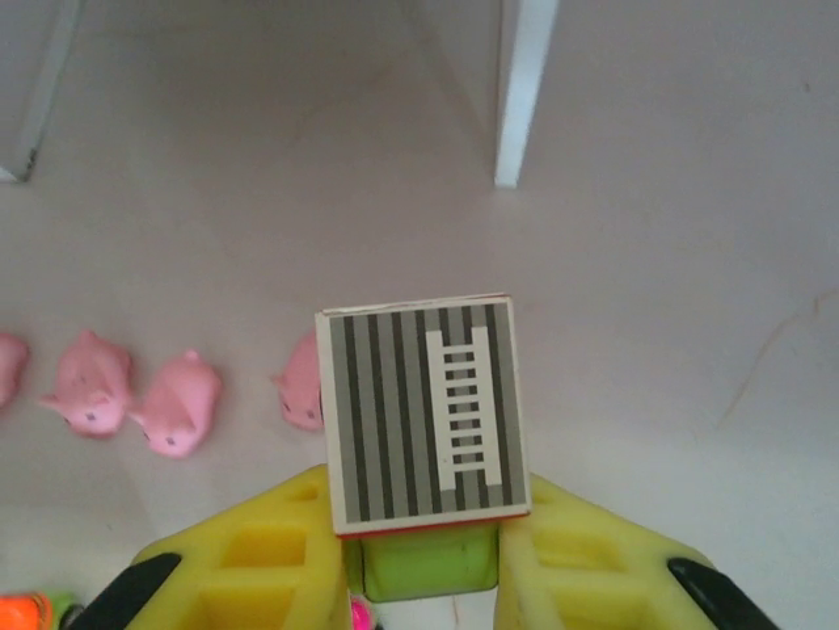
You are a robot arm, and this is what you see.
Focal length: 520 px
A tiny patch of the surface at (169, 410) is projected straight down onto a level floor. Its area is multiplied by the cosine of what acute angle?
8 degrees
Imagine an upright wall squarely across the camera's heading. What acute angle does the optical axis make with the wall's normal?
74 degrees
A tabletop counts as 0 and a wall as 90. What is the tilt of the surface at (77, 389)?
4 degrees
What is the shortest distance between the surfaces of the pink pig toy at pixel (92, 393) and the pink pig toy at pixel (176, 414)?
1.3cm
